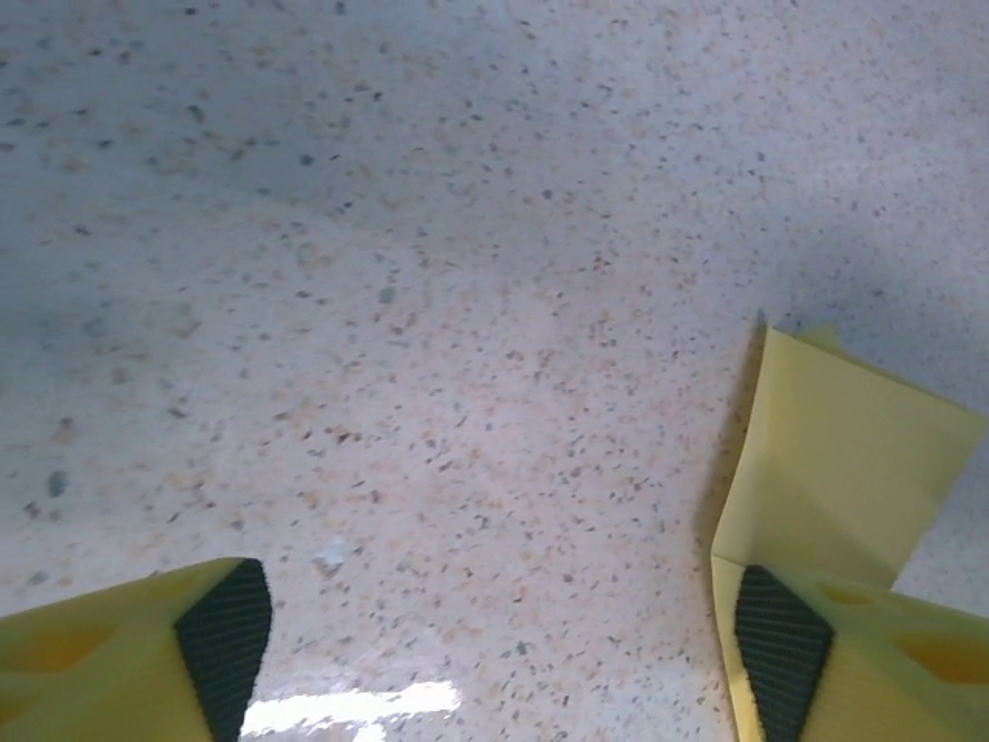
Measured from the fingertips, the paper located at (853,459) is 0.217m away.
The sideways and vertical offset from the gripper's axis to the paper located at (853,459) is 0.147m right and 0.075m down.
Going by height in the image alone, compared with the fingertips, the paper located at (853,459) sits higher.
